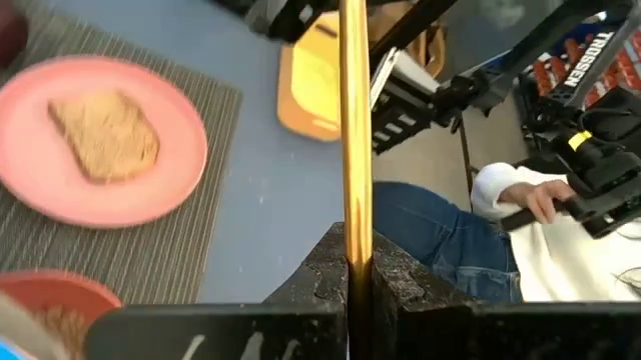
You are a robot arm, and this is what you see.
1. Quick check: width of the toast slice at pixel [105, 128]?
roughly 8.3 centimetres
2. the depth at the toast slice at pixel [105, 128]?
roughly 35.8 centimetres
